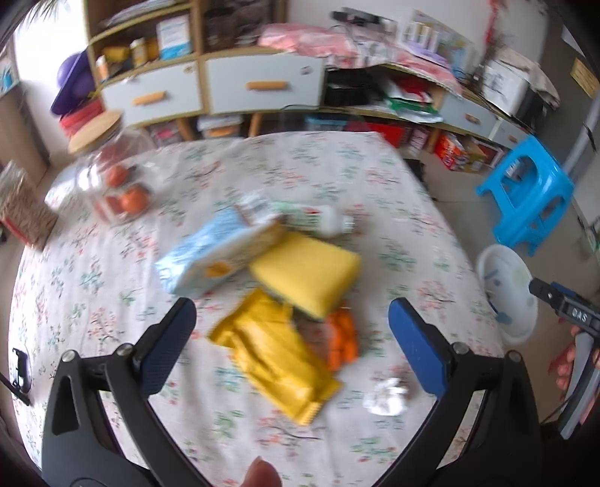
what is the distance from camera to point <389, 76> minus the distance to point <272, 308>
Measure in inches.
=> 21.2
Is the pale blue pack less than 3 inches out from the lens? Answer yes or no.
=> No.
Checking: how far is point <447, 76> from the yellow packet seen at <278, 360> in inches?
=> 43.5
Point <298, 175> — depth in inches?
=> 12.8
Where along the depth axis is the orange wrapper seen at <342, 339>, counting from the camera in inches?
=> 7.3
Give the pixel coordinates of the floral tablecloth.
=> <113, 270>
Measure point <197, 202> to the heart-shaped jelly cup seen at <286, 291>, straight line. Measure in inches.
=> Can't see any heart-shaped jelly cup.
